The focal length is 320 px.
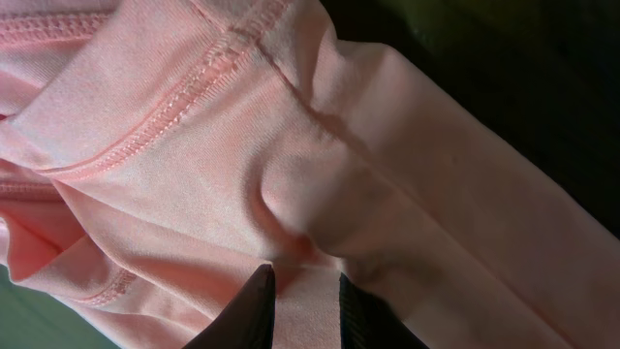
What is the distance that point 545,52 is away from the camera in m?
0.065

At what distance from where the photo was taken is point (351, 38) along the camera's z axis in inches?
2.97

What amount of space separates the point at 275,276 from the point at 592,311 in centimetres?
9.2

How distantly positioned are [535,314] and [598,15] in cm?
8.1

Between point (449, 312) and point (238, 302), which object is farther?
point (449, 312)

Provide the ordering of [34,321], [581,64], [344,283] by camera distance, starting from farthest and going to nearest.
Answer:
[34,321]
[344,283]
[581,64]

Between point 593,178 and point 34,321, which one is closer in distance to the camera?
point 593,178

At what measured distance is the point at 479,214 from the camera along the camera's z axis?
0.085 m

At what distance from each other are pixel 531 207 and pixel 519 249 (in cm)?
1.3

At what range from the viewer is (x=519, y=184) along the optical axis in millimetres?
79

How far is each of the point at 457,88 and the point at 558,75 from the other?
0.78 inches

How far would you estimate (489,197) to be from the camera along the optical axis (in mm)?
82

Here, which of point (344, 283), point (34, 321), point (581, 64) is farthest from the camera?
point (34, 321)

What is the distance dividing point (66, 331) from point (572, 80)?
0.264 m

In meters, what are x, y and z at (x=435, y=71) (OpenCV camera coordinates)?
(0.030, -0.024, 0.073)

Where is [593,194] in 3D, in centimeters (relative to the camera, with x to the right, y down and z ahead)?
(6.9, 0.5, 7.5)

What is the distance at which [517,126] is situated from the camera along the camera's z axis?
7.3 cm

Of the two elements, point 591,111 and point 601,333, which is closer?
point 591,111

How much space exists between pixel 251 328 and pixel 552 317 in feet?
0.300

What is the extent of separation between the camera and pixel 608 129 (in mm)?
68

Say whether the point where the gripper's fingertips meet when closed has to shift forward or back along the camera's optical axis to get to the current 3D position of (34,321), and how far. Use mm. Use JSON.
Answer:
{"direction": "forward", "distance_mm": 101}

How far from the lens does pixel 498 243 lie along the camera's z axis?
0.087 m

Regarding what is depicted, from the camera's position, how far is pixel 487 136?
7.6 cm

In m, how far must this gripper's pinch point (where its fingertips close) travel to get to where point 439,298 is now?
0.041

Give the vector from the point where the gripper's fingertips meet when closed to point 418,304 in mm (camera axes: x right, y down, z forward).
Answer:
(35, 7, 4)

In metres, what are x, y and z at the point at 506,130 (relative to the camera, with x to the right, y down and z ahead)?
(0.047, -0.010, 0.074)
